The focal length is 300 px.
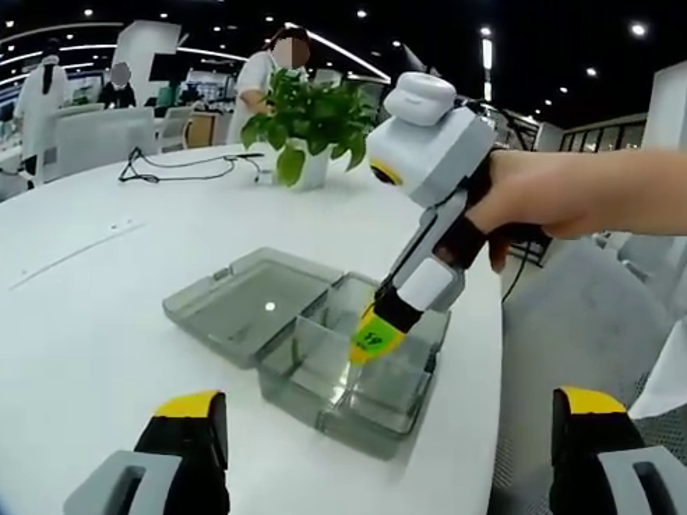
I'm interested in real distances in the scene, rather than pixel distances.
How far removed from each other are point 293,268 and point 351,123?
455mm

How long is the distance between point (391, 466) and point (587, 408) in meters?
0.154

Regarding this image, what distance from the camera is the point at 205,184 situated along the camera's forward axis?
0.661m

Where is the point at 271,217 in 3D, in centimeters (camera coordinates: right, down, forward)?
(-13.8, -7.6, 54.5)

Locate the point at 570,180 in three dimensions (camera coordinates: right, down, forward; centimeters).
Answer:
(12.7, -4.6, 12.7)

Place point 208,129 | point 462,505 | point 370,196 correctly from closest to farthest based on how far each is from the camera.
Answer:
point 462,505 → point 370,196 → point 208,129

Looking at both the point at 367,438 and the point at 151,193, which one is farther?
the point at 151,193

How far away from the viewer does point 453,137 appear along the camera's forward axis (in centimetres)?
15.5

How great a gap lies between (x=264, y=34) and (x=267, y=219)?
5.331 m

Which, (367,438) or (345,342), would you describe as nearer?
(367,438)

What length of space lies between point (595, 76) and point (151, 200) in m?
5.023

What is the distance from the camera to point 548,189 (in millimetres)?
134

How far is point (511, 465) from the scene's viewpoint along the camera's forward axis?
0.170 metres

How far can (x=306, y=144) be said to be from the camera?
663mm

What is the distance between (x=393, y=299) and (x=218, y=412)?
12.1cm

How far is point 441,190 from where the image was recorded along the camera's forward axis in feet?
0.545

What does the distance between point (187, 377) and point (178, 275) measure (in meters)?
0.161

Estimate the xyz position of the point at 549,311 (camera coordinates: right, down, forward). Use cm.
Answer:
(24.9, 6.7, 29.1)

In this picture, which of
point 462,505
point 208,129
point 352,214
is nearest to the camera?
point 462,505

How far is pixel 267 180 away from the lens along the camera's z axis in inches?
29.72

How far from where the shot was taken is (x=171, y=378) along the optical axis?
7.97 inches

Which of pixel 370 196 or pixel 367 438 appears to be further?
pixel 370 196

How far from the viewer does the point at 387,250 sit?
499 millimetres
